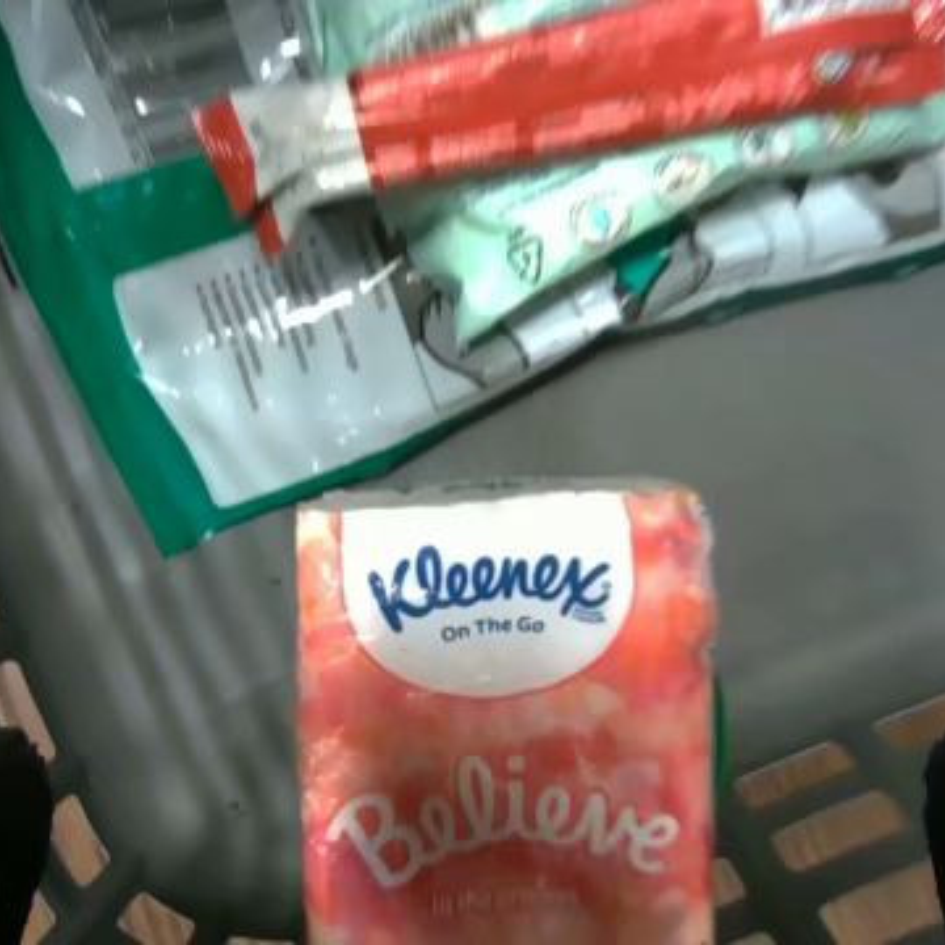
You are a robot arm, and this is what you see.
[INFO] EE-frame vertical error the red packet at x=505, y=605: Up: 1.2cm.
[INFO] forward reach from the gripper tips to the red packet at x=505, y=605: 1.6cm.
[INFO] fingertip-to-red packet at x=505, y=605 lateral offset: Right: 0.2cm.
